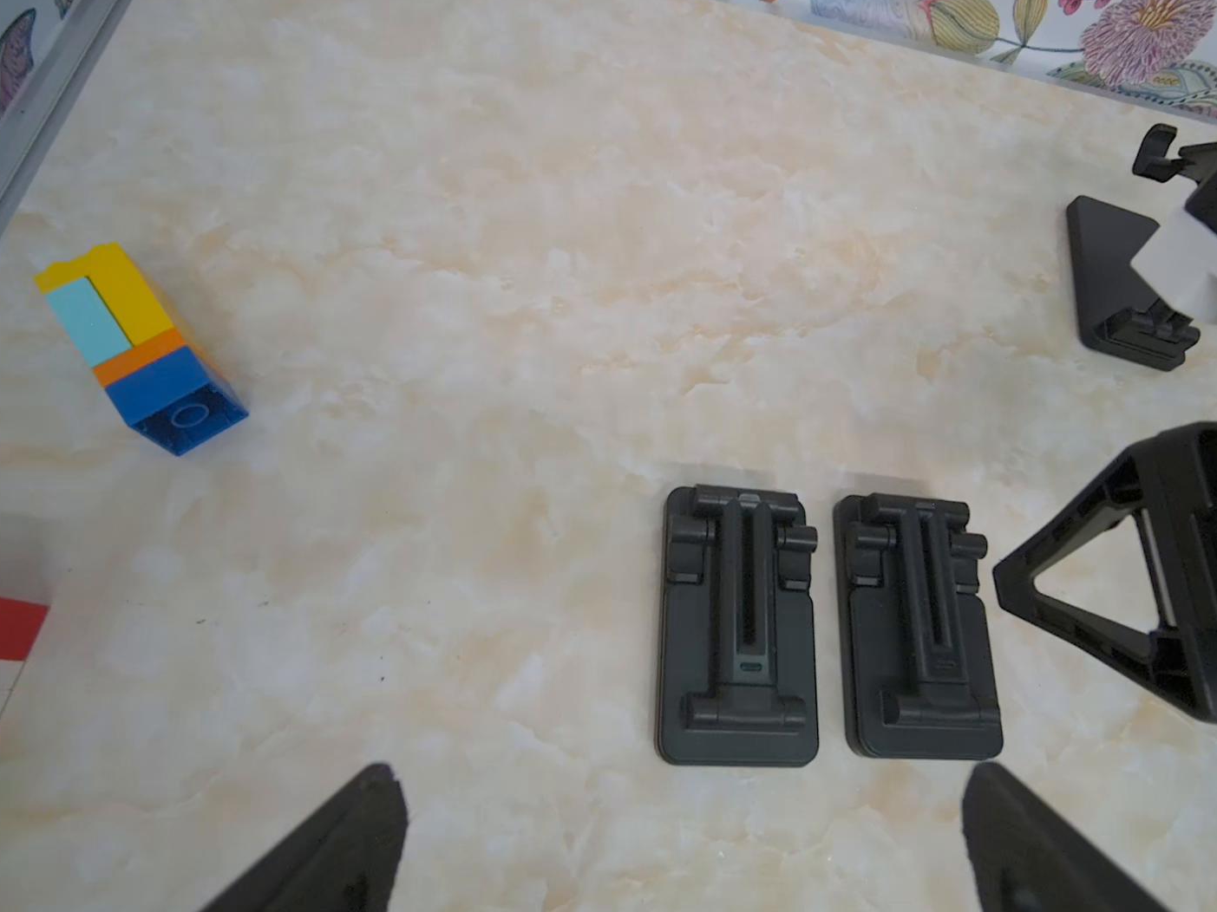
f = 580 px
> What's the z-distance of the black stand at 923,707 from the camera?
approx. 25.1 cm
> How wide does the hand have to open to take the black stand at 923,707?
approx. 7.1 cm
